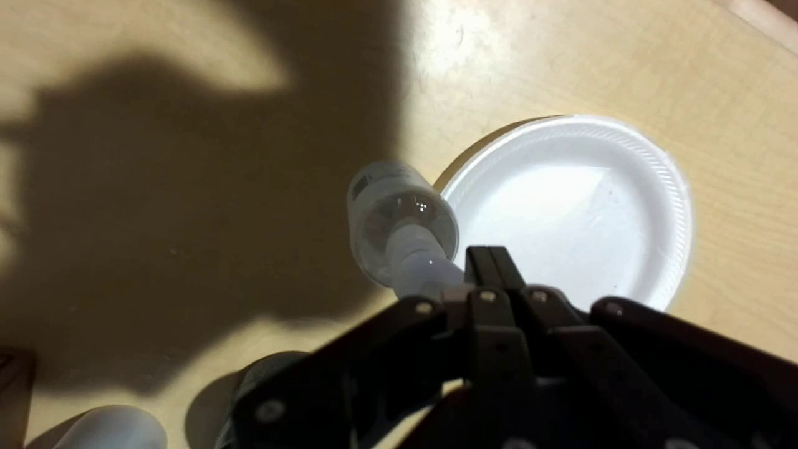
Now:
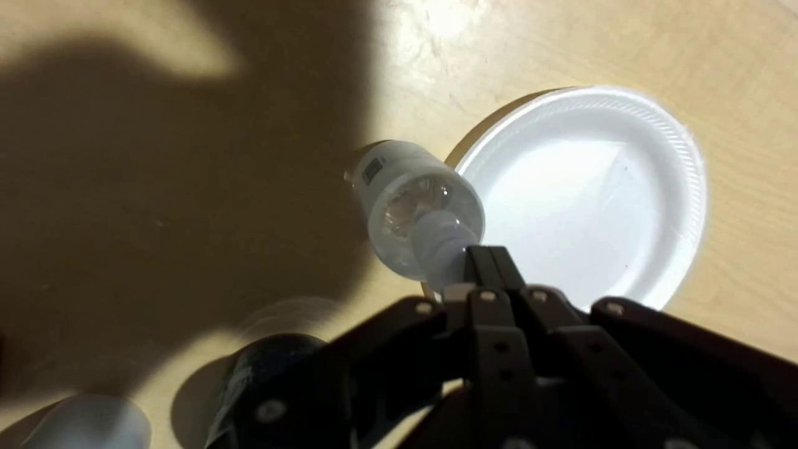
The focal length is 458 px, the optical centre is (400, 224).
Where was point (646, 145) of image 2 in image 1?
[631, 172]
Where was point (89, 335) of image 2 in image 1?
[111, 352]
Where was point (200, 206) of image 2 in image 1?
[208, 234]
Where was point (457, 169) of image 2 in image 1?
[443, 194]
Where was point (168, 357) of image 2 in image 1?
[181, 372]
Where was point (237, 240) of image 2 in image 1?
[242, 265]
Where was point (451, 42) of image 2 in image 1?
[437, 80]
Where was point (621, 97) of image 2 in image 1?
[602, 128]
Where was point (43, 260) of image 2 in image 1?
[71, 285]
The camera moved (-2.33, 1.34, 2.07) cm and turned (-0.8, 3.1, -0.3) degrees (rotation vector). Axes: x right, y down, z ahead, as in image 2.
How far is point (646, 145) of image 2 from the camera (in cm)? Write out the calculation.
Same point in image 1: (631, 172)
Lens distortion: small
With the camera's turn undone = (631, 172) rotated by (0.8, -3.1, 0.3) degrees = (601, 168)
Shift in x = 601 − 646 = -45 px
Pixels from centre = 601 − 400 = 201 px
Depth = (focal length × move right − pixels from centre × move ahead) ÷ shift = (458 × (-2.33) − 201 × 2.07) ÷ (-45) = (-1067.14 − 416.07) ÷ (-45) = -1483.21 ÷ (-45) = 33.0 cm
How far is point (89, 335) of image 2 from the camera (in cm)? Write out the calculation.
Same point in image 1: (111, 352)
Lens distortion: small
With the camera's turn undone = (111, 352) rotated by (0.8, -3.1, 0.3) degrees = (76, 348)
Shift in x = 76 − 89 = -13 px
Pixels from centre = 76 − 400 = -324 px
Depth = (focal length × move right − pixels from centre × move ahead) ÷ shift = (458 × (-2.33) − (-324) × 2.07) ÷ (-13) = (-1067.14 − (-670.68)) ÷ (-13) = -396.46 ÷ (-13) = 30.5 cm
